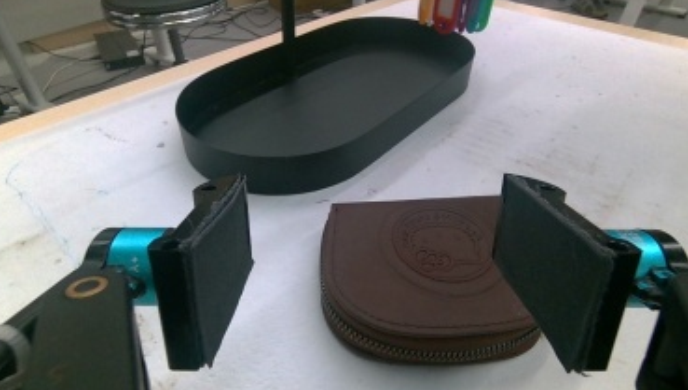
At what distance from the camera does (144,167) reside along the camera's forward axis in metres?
0.28

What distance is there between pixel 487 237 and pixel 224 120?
8.97 inches

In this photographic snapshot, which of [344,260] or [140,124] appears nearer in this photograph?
[344,260]

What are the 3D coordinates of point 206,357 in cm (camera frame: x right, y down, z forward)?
(-2.7, 3.2, 7.9)

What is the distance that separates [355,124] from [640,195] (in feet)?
0.67

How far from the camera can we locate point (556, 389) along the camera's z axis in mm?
169

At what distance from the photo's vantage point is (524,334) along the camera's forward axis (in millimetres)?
168

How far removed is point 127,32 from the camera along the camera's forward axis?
2034 millimetres

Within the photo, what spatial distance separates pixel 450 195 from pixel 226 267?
197 millimetres

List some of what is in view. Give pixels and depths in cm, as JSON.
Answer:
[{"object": "pouch", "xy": [426, 277], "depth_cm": 17.9}]

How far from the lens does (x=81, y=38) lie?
2004 millimetres

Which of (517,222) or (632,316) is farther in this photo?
(632,316)

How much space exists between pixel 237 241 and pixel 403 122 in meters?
0.22

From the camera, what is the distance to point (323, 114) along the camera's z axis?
1.102 feet

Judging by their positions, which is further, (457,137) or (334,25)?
(334,25)

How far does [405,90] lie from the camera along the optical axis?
374mm

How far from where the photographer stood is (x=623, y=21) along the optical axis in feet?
7.62

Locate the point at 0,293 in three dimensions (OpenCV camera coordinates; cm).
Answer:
(-17.2, 5.0, 19.7)
